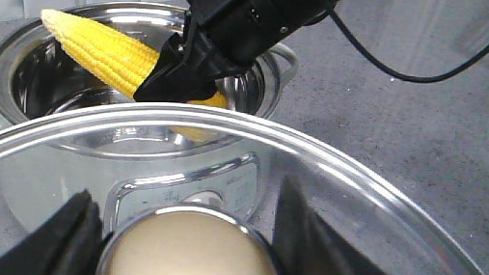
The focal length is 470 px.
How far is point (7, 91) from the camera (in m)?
0.355
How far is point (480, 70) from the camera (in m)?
0.719
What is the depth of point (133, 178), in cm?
30.2
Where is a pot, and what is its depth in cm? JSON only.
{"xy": [144, 165], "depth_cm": 30.0}
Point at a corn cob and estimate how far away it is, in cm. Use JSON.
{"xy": [110, 54], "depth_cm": 39.7}
